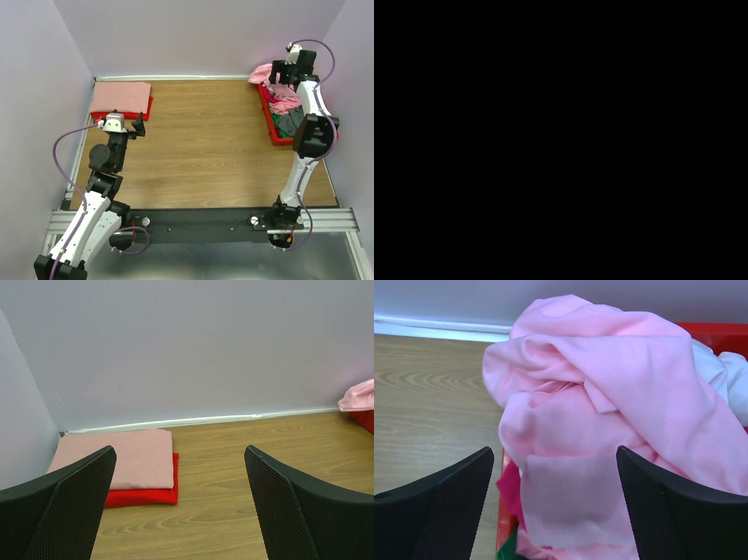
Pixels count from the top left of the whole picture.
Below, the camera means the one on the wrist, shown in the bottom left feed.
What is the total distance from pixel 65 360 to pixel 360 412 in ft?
2.758

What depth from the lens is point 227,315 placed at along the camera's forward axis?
56.1cm

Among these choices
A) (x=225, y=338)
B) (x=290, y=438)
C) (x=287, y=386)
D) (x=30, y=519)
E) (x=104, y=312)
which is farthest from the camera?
(x=287, y=386)

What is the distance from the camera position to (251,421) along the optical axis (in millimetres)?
714

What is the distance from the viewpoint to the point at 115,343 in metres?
0.568

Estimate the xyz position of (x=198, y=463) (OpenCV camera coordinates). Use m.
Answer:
(0.026, 0.103, 0.570)

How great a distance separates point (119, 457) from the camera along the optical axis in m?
0.534

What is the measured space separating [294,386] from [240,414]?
0.614ft

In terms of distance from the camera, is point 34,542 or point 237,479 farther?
point 237,479

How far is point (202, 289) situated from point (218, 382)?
0.244 m

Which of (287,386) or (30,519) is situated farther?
(287,386)

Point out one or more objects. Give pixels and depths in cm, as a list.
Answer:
- white strip [193, 422]: 71.3 cm
- folded red t-shirt [146, 497]: 46.5 cm
- folded salmon t-shirt [131, 461]: 52.5 cm

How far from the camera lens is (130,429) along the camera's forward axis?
0.695 meters

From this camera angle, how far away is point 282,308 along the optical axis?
1.854 feet

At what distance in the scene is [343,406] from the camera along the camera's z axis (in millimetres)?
685

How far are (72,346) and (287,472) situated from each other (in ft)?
1.980

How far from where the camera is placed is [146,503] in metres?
0.472

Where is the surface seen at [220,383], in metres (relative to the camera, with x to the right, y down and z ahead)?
(0.094, -0.113, 0.670)
